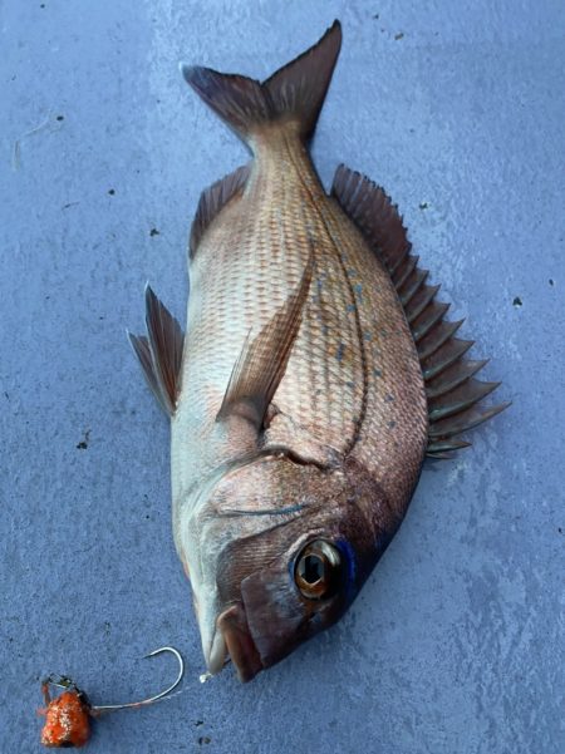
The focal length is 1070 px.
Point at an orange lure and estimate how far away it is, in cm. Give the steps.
Pixel: (82, 710)
Endpoints: (43, 727), (183, 666)
Span in pixels = sqrt((183 - 43)**2 + (727 - 666)**2) = 153 px
Physical span ~ 7.4 cm
Distance from the camera = focal length * physical span / span in pixels = 1070 * 7.4 / 153 = 51.8 cm
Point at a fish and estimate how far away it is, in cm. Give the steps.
Pixel: (295, 378)
Endpoints: (280, 659), (335, 21)
Span in pixels = sqrt((335 - 280)**2 + (659 - 21)**2) = 640 px
Physical span ~ 31.0 cm
Distance from the camera = focal length * physical span / span in pixels = 1070 * 31.0 / 640 = 51.8 cm
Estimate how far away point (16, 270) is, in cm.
60.3
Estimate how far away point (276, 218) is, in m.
0.56
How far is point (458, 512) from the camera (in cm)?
56.4
